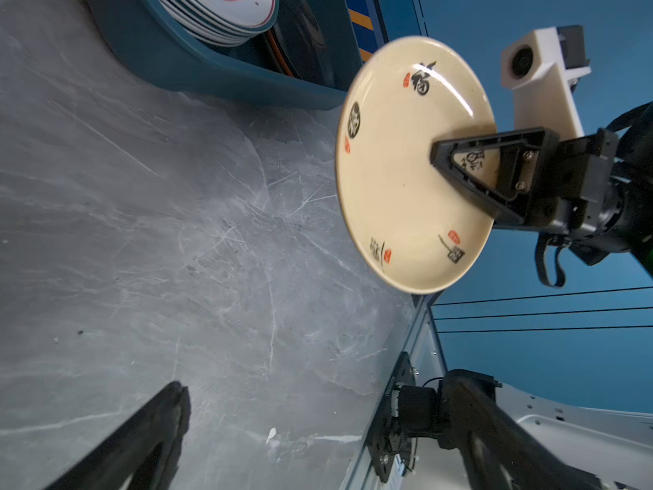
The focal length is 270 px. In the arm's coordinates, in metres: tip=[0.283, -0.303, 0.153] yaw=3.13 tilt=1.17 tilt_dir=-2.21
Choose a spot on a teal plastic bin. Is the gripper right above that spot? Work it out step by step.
Teal plastic bin: at (151, 43)
Spot straight below the gripper: (131, 381)
Gap right in the image ≈ -0.050 m (measured parallel to the ground, though from here the point appears right of the landing spot)
Gap up in the image ≈ 0.182 m
Image right, in the arm's axes = (cos(yaw), sin(yaw)) = (cos(3.13), sin(3.13)) = (-1.000, 0.012)
Image up, in the arm's axes = (-sin(yaw), cos(yaw)) = (-0.012, -1.000)
Move = gap right * image right + gap up * image up = -0.050 * (-1.000, 0.012) + 0.182 * (-0.012, -1.000) = (0.048, -0.183) m
New position = tip + move = (0.283, -0.303) + (0.048, -0.183) = (0.331, -0.486) m
Distance to move = sqrt(0.048^2 + (-0.183)^2) = 0.189 m
Lined up (within 0.02 m)? 0.189 >= 0.02, so no
